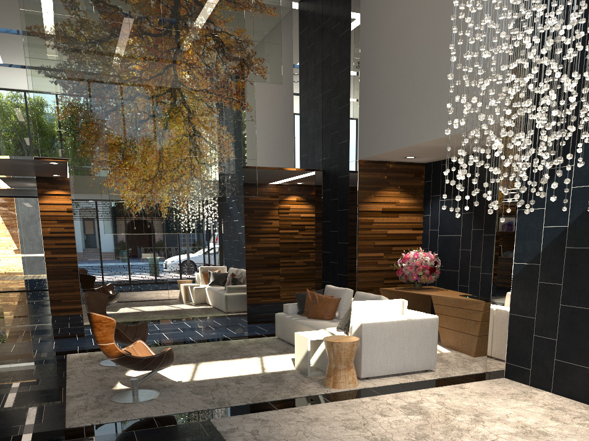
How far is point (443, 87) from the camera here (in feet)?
23.5

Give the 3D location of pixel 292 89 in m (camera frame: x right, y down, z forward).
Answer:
(-0.04, -2.22, 10.20)

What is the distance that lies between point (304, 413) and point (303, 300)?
345 cm

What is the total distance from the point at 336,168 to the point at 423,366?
4642 mm

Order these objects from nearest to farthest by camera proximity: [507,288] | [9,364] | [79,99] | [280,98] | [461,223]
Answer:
[507,288], [9,364], [79,99], [461,223], [280,98]

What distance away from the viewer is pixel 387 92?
8.39 metres

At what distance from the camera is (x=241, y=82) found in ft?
29.1

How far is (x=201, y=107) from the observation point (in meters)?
8.63

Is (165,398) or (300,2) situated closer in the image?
(165,398)

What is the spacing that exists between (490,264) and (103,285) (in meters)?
6.13

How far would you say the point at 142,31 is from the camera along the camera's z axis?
8357mm

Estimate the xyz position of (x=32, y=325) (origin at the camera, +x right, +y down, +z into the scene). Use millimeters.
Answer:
(-4948, 1938, 9942)

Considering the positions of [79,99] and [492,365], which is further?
[79,99]

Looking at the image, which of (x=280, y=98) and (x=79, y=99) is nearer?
(x=79, y=99)

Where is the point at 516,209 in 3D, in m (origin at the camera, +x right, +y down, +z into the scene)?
(2.37, -0.11, 5.88)

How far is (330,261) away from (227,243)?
75.8 inches

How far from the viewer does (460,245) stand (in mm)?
8611

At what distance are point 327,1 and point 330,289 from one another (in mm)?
5170

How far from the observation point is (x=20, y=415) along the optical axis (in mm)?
4703

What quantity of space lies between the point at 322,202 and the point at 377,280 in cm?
196

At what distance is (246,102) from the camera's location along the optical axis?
890 cm

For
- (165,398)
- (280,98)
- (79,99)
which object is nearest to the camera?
(165,398)

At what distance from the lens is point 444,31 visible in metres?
7.22
